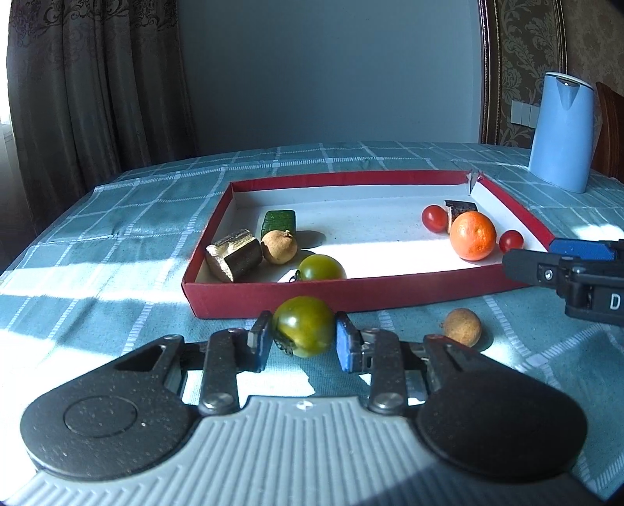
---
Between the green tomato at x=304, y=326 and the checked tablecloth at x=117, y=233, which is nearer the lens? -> the green tomato
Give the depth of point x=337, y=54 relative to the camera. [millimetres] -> 937 millimetres
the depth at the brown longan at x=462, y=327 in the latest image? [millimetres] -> 153 millimetres
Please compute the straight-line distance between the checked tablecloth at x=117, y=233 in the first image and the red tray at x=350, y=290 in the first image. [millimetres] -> 310 millimetres
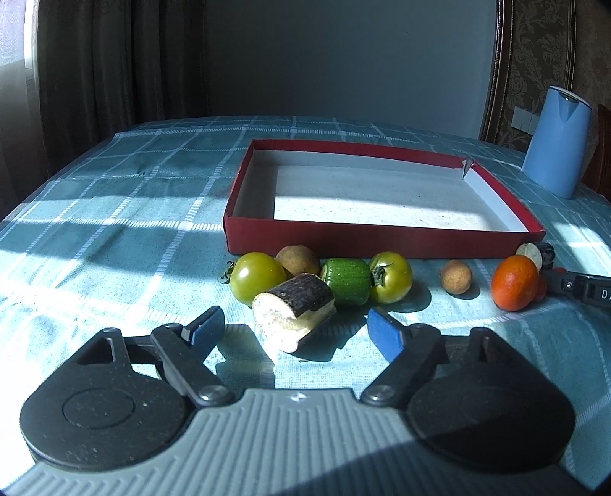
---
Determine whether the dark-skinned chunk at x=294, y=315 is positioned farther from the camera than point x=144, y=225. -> no
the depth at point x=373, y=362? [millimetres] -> 145 millimetres
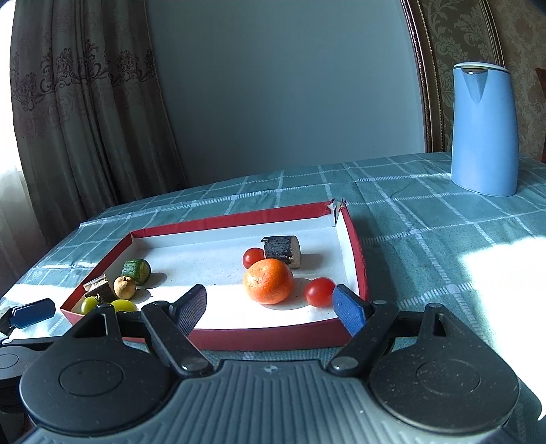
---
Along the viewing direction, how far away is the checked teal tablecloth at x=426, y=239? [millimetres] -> 256 millimetres
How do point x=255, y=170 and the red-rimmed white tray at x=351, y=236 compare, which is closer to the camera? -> the red-rimmed white tray at x=351, y=236
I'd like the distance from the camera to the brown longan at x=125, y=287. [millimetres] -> 256 millimetres
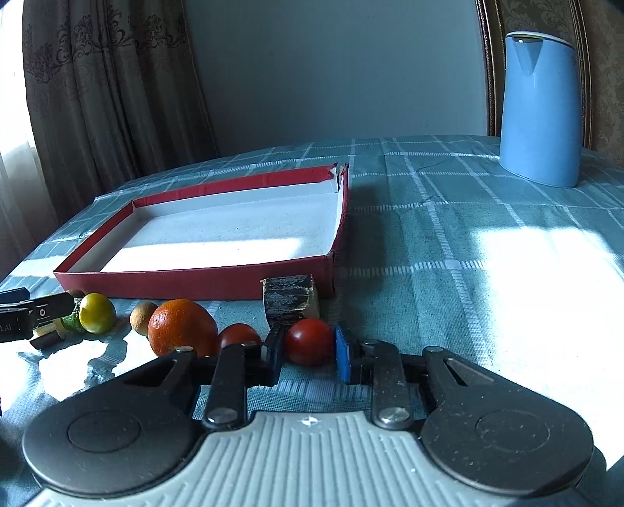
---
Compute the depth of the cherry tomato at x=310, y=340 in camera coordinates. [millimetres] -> 130 millimetres
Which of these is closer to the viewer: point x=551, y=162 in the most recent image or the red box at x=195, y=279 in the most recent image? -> the red box at x=195, y=279 in the most recent image
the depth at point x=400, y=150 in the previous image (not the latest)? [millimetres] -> 940 millimetres
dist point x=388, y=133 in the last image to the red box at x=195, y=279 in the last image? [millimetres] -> 1027 millimetres
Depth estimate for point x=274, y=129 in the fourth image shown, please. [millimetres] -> 1196 millimetres
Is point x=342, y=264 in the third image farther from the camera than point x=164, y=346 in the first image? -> yes
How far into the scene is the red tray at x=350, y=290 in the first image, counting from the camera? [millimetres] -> 178 millimetres
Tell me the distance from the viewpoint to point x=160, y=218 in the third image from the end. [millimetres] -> 256 millimetres
